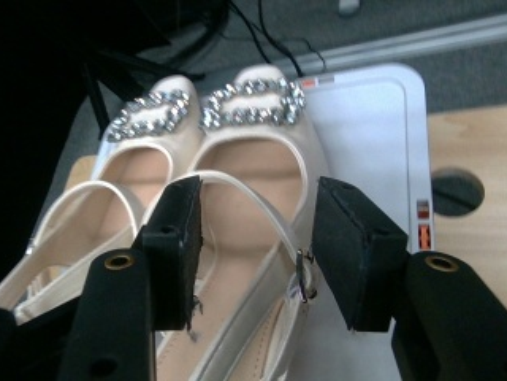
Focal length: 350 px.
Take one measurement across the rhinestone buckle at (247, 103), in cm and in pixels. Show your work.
Real span ~ 5.9 cm
Endpoints: (207, 106), (305, 100)
Span in the image = sqrt((305 - 207)**2 + (106 - 100)**2) = 98 px
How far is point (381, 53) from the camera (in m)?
1.112
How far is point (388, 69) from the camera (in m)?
0.198
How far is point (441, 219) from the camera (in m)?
0.309
